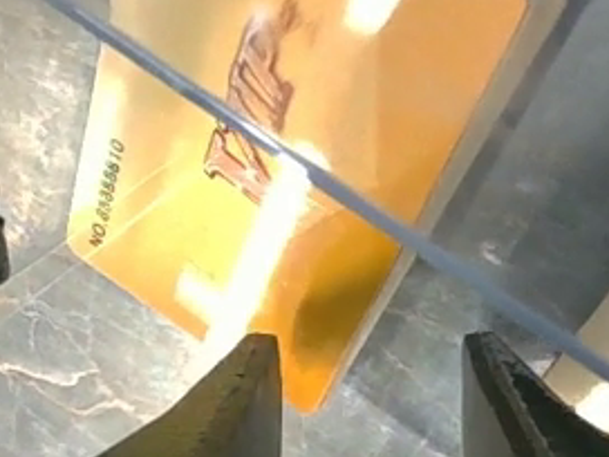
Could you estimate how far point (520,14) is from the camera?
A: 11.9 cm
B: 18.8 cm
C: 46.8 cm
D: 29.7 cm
A
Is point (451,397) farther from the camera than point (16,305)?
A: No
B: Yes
A
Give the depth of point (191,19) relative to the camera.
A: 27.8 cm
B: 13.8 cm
B
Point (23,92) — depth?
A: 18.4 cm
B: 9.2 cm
A
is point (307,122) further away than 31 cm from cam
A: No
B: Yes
A
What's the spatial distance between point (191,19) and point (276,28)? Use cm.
1.3 cm
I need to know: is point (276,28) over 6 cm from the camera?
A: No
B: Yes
B
